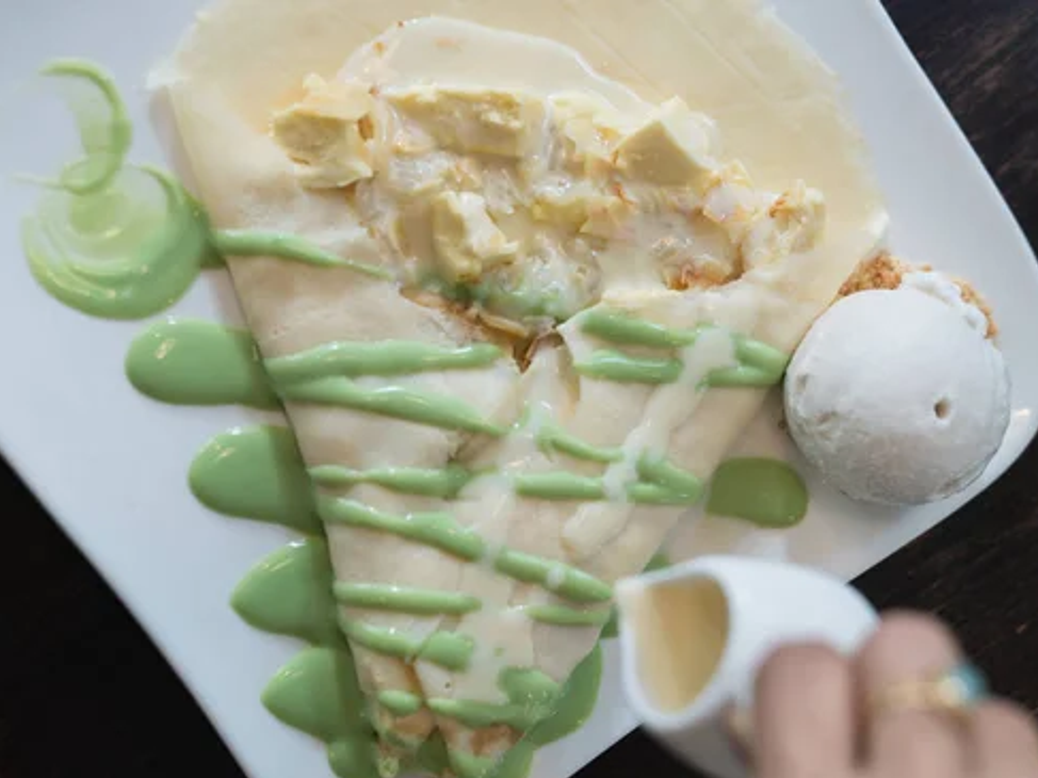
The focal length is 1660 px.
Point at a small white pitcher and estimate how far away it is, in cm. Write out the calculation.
Location: (723, 646)
Edge pixels: (634, 710), (828, 574)
Apparent size = √((828 - 634)² + (710 - 574)²) = 237 px
Physical size ≈ 4.6 cm
Distance from the camera = focal length × physical size / apparent size = 1660 × 4.6 / 237 = 32.2 cm
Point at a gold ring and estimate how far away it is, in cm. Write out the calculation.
Location: (934, 693)
Edge pixels: (872, 704), (985, 683)
Apparent size = √((985 - 872)² + (704 - 683)²) = 115 px
Physical size ≈ 1.9 cm
Distance from the camera = focal length × physical size / apparent size = 1660 × 1.9 / 115 = 27.4 cm
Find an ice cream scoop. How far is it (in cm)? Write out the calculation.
Location: (900, 393)
Edge pixels: (847, 493), (958, 286)
Apparent size = √((958 - 847)² + (493 - 286)²) = 235 px
Physical size ≈ 5.9 cm
Distance from the camera = focal length × physical size / apparent size = 1660 × 5.9 / 235 = 41.7 cm
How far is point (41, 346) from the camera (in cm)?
40.3
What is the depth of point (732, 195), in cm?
43.1
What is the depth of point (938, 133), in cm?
45.4
